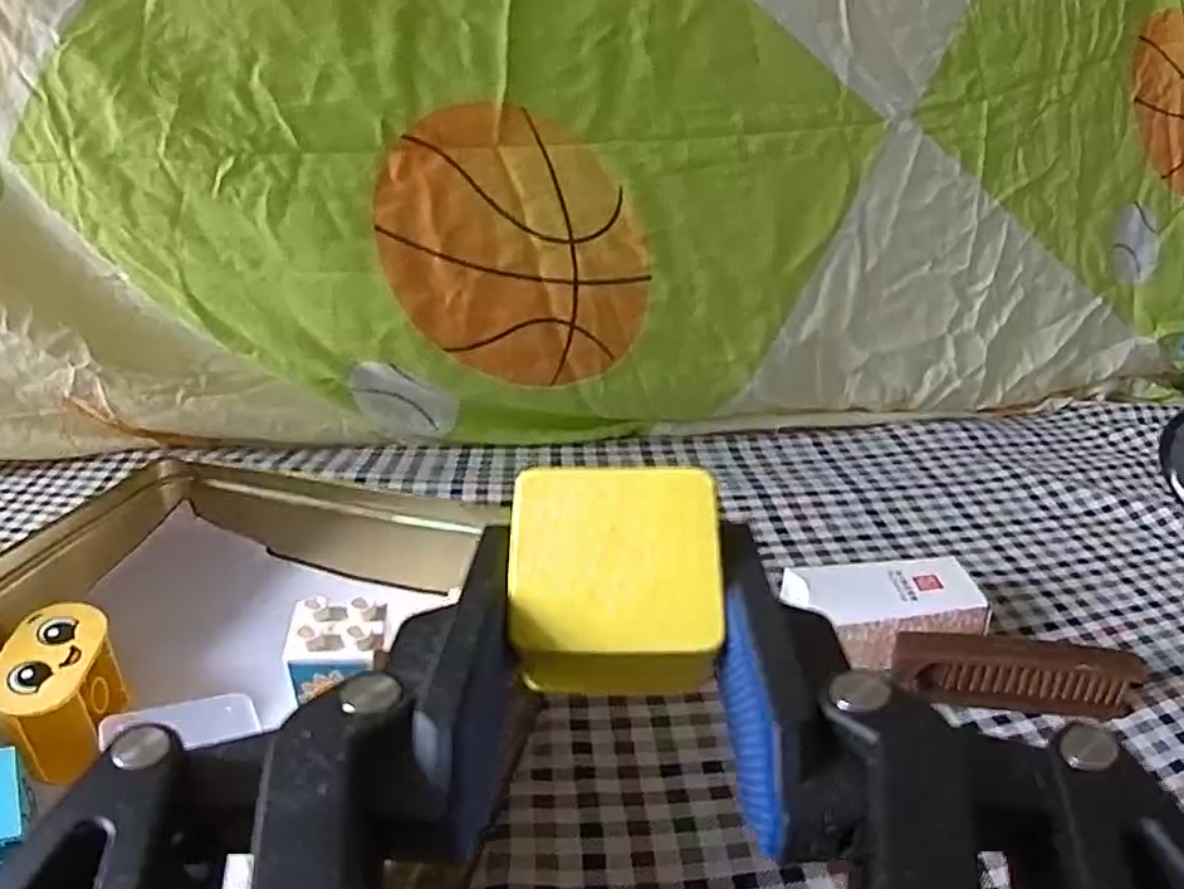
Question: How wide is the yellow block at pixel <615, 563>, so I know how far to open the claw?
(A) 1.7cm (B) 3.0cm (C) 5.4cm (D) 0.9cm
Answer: (B) 3.0cm

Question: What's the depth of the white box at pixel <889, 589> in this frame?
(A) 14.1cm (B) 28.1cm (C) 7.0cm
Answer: (B) 28.1cm

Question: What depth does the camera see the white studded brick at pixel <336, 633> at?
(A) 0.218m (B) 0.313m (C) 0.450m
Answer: (A) 0.218m

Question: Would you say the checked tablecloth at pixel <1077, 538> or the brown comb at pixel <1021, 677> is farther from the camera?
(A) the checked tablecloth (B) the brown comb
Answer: (A) the checked tablecloth

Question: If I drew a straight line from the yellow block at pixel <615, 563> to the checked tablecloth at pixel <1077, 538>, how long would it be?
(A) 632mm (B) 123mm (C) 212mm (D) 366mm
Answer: (D) 366mm

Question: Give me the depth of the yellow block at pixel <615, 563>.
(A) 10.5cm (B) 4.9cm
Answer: (A) 10.5cm

